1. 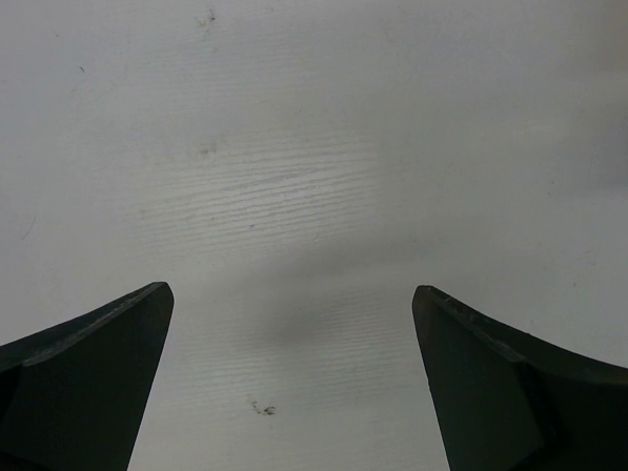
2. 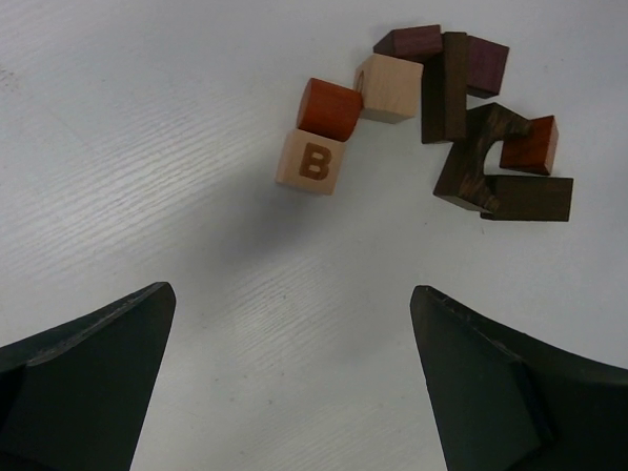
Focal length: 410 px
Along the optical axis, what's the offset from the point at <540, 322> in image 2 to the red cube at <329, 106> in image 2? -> I'd say -7.8 cm.
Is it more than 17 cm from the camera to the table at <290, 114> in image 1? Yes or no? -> Yes
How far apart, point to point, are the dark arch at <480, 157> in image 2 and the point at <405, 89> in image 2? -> roughly 6.0 cm
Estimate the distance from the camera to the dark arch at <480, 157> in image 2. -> Close to 24.3 cm.
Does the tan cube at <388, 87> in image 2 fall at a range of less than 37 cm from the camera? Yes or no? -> Yes
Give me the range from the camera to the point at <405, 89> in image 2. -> Approximately 22.7 cm.
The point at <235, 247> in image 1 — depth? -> That's 28.2 cm.
